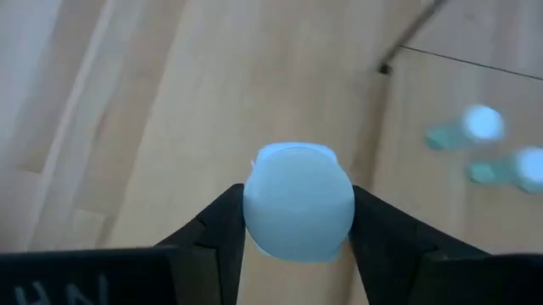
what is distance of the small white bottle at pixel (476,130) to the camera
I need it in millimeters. 209
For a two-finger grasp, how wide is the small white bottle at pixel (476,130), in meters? 0.026
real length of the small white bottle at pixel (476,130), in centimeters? 6.6
